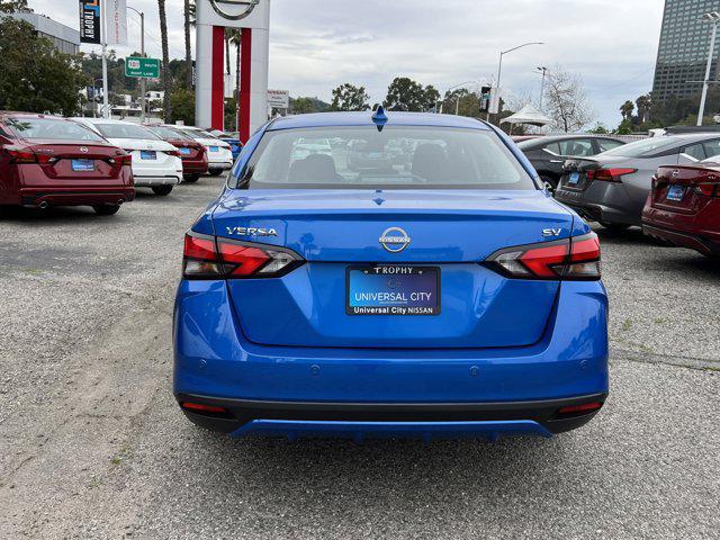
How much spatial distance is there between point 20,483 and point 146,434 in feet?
2.07

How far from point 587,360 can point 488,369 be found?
1.41 feet

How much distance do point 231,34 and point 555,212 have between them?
6644 cm

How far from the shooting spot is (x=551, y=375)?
2529 millimetres

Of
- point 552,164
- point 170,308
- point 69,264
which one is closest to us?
point 170,308

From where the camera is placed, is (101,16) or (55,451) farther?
(101,16)

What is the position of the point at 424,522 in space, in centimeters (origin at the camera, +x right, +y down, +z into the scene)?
(26, 102, 268)

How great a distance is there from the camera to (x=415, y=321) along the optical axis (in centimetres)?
248

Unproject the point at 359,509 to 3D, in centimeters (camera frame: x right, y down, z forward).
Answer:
(0, 100, 277)

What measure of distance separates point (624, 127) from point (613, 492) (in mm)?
53392

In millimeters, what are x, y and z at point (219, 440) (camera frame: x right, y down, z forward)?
(-701, 853, 3336)

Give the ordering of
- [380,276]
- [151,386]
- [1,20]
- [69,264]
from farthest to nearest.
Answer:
[1,20], [69,264], [151,386], [380,276]

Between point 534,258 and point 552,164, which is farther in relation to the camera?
point 552,164

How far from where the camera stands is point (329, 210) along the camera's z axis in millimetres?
2523

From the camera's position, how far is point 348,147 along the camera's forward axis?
3508 millimetres

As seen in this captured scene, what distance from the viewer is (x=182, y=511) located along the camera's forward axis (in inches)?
106

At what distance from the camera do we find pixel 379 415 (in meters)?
2.48

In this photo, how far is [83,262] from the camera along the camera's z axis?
728 cm

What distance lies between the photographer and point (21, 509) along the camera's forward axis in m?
2.68

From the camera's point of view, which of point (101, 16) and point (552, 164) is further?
point (101, 16)

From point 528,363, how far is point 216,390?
1.19m

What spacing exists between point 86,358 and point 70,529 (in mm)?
2008

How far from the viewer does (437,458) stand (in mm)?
3227
